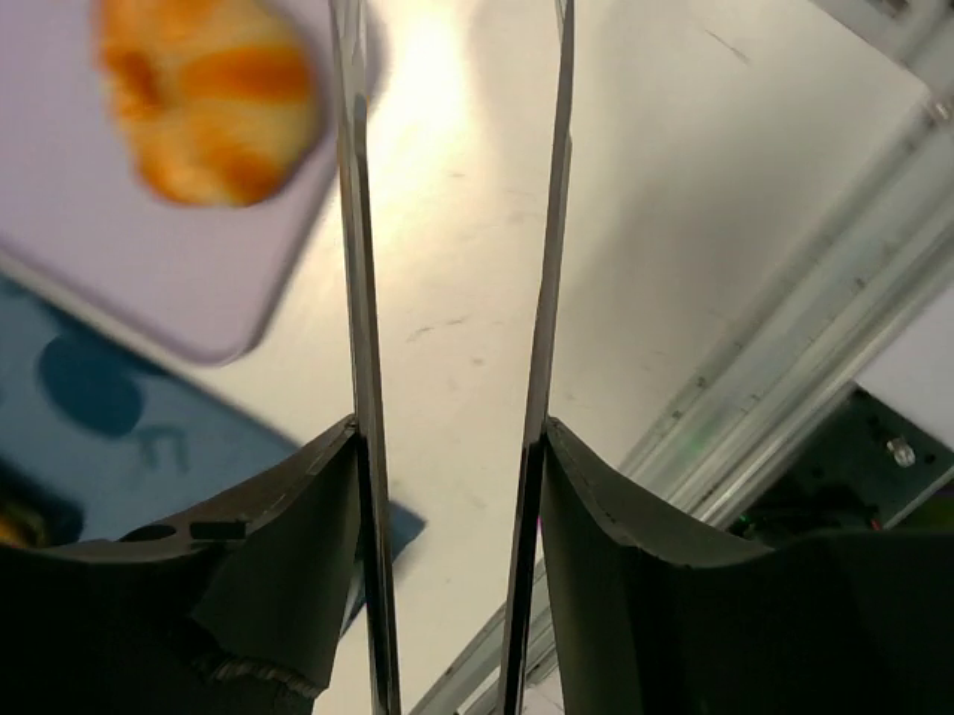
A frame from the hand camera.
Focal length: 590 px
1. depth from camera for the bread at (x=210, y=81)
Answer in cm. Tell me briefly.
The bread at (x=210, y=81) is at a depth of 24.6 cm.
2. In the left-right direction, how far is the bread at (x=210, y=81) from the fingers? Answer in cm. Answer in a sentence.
Compared with the fingertips, the bread at (x=210, y=81) sits off to the side by 10.8 cm to the left.
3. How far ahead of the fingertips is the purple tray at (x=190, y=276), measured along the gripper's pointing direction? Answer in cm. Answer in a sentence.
The approach-axis offset between the TCP and the purple tray at (x=190, y=276) is 16.8 cm.
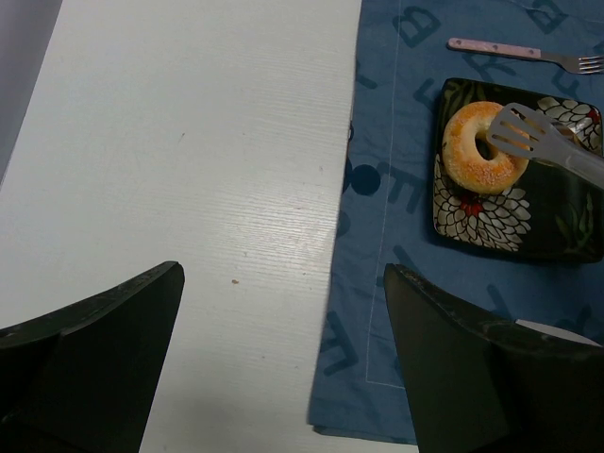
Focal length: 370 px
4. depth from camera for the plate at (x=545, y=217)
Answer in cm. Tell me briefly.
The plate at (x=545, y=217) is at a depth of 41.0 cm.
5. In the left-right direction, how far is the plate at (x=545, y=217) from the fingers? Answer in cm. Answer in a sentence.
Compared with the fingertips, the plate at (x=545, y=217) sits off to the side by 28.4 cm to the right.
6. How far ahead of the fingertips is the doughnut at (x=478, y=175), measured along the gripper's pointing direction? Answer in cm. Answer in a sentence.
The approach-axis offset between the TCP and the doughnut at (x=478, y=175) is 20.3 cm.
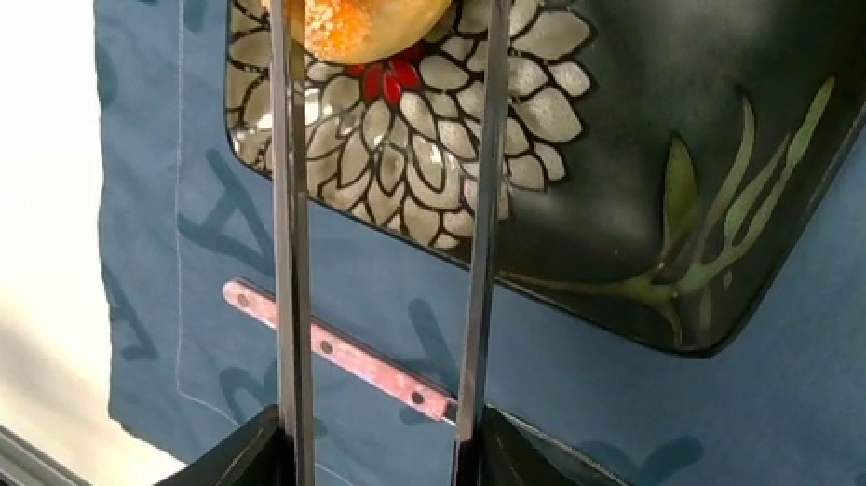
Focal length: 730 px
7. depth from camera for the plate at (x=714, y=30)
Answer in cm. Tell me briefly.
The plate at (x=714, y=30) is at a depth of 19.3 cm.
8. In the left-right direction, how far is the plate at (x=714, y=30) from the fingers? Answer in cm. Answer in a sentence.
Compared with the fingertips, the plate at (x=714, y=30) sits off to the side by 8.6 cm to the right.
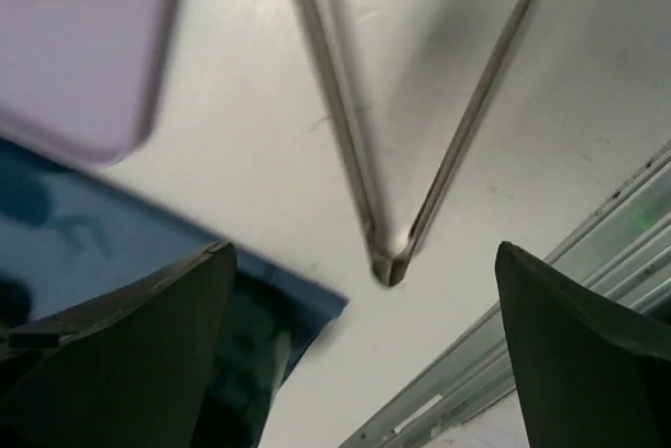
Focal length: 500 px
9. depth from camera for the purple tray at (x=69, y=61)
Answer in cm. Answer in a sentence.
The purple tray at (x=69, y=61) is at a depth of 24.6 cm.
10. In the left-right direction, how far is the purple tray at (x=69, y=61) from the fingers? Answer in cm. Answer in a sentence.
Compared with the fingertips, the purple tray at (x=69, y=61) sits off to the side by 15.2 cm to the left.
